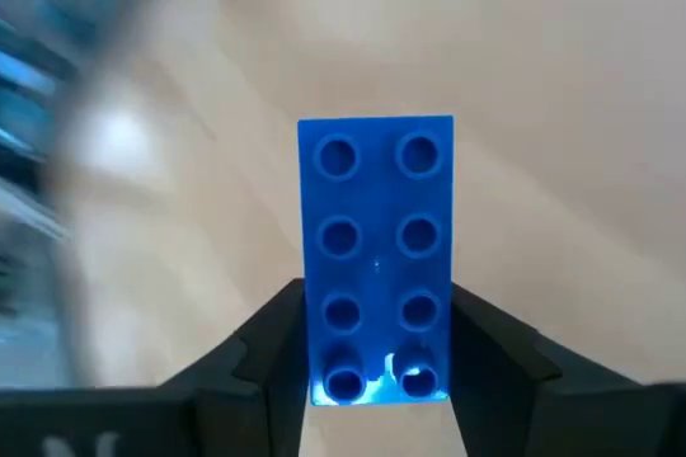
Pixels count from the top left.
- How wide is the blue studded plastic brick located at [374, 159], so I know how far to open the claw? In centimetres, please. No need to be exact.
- 3 centimetres.
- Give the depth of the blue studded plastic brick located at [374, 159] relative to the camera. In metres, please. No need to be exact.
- 0.08 metres.
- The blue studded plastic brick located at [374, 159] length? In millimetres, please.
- 60 millimetres.
